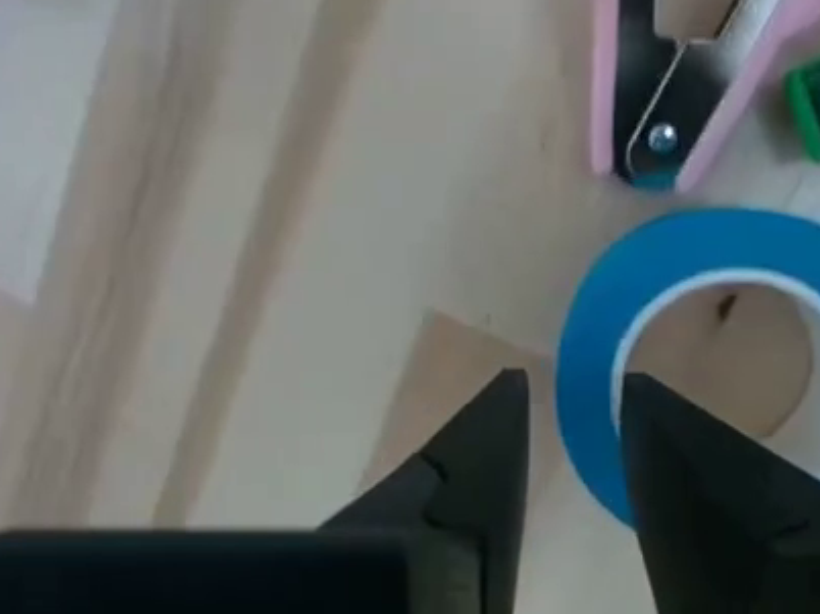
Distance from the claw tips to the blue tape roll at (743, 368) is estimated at 4 centimetres.
